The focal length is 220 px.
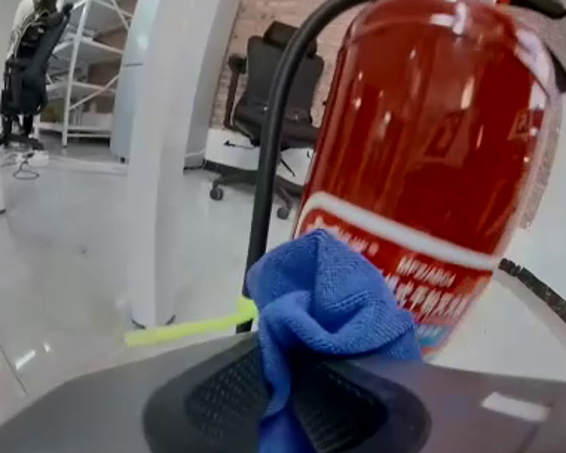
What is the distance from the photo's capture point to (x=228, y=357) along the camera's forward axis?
3.02 inches

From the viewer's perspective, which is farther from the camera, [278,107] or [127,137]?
[127,137]

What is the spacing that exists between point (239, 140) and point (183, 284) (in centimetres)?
141.2

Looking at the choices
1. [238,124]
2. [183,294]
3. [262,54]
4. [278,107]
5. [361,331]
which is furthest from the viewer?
[262,54]

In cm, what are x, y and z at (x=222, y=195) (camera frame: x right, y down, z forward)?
(-30.4, -15.6, 109.1)

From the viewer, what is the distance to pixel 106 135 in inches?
74.82

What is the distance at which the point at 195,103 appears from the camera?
1.42m

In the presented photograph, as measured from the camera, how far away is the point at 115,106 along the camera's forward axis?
1.24 meters

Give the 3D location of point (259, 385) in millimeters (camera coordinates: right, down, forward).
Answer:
(-10, 72, 89)

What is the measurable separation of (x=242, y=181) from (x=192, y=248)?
0.63 metres

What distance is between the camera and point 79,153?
4.355 feet

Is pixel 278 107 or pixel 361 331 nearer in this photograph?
pixel 361 331

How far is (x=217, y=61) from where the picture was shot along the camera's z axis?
145.4 cm

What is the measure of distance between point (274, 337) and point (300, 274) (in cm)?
3.1

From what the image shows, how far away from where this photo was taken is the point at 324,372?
77mm

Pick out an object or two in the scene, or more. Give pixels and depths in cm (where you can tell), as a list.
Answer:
- cloth (323, 309): 8.6 cm
- extinguisher (440, 131)

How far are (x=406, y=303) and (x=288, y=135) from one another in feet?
3.23

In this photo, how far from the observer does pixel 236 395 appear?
0.07m
